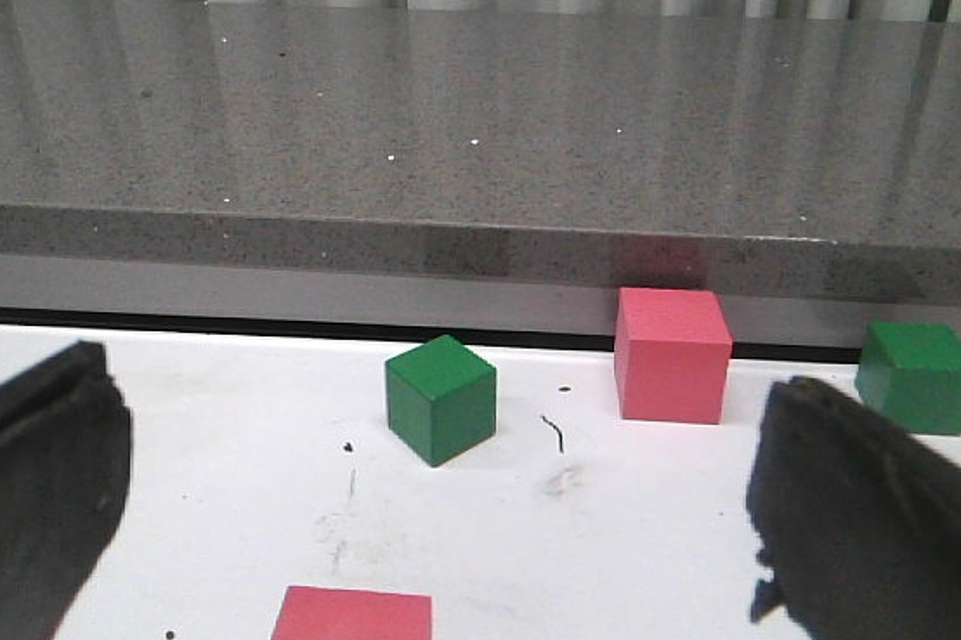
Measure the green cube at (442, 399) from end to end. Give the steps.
Actual span ≈ 6.5 cm
Endpoints: (417, 347), (467, 448)
Span in pixels = √((467 - 417)² + (448 - 347)²) = 113 px
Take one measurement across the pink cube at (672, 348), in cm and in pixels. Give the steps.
Actual span ≈ 8.2 cm
Endpoints: (668, 421), (677, 289)
Span in pixels = √((677 - 668)² + (421 - 289)²) = 132 px
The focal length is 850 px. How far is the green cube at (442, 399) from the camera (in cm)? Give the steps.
Distance = focal length · actual span / span in pixels = 850 · 6.5 / 113 = 48.9 cm
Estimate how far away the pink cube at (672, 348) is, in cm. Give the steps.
Distance = focal length · actual span / span in pixels = 850 · 8.2 / 132 = 52.8 cm
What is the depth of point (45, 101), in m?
0.775
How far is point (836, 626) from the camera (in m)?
0.084
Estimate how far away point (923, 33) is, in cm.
103.2
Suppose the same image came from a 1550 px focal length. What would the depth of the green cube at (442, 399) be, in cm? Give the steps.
Distance = focal length · actual span / span in pixels = 1550 · 6.5 / 113 = 89.2 cm
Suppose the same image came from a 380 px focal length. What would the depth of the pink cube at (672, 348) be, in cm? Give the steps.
Distance = focal length · actual span / span in pixels = 380 · 8.2 / 132 = 23.6 cm
